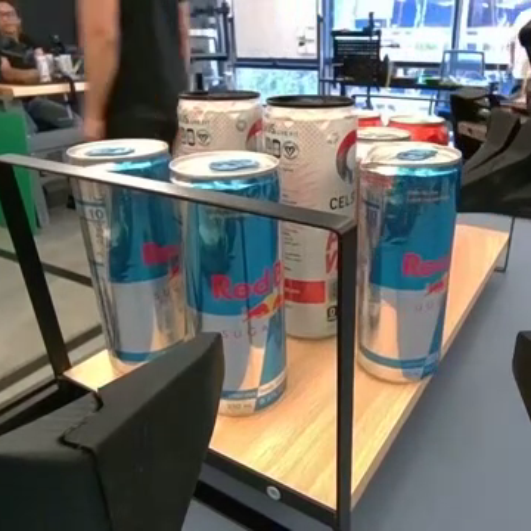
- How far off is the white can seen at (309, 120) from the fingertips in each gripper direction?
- The move is 19 millimeters to the left, 44 millimeters up and 182 millimeters forward.
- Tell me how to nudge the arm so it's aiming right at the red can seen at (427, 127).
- 80 millimeters to the right and 31 millimeters up to line up with the red can seen at (427, 127).
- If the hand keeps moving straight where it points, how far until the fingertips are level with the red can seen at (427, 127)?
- About 349 millimeters, forward only.
